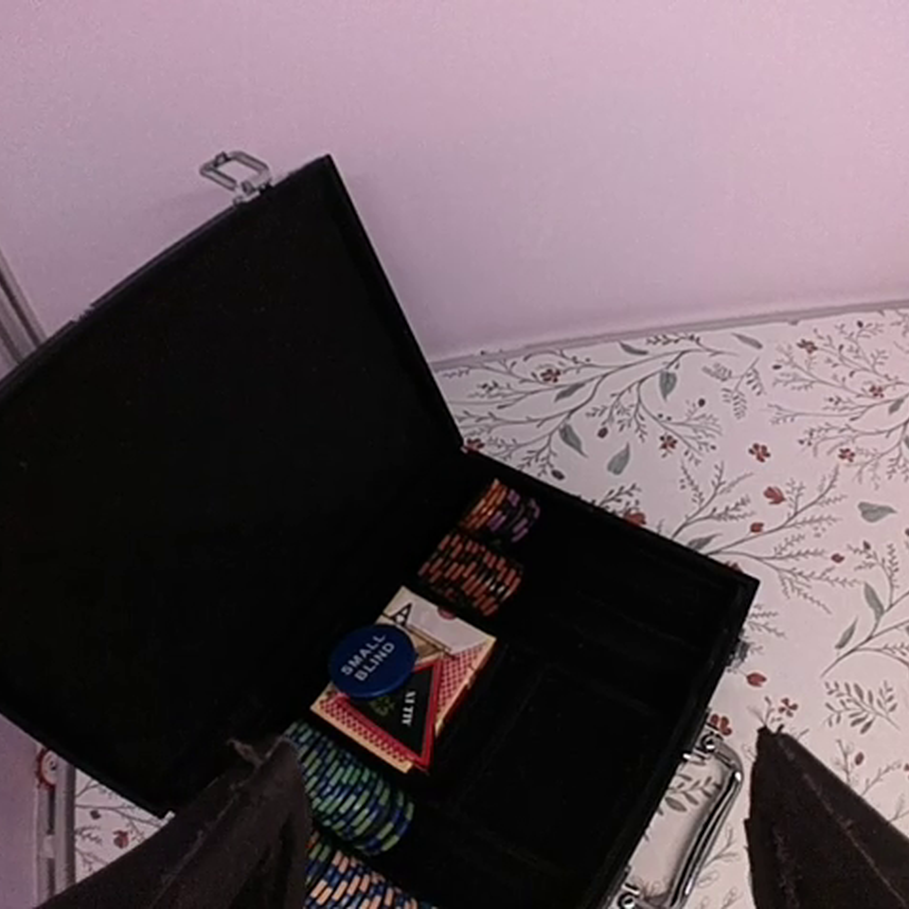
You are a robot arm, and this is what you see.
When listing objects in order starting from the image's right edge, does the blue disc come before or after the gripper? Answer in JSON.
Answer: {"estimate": "after"}
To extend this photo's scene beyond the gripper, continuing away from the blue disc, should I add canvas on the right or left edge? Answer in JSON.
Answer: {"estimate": "right"}
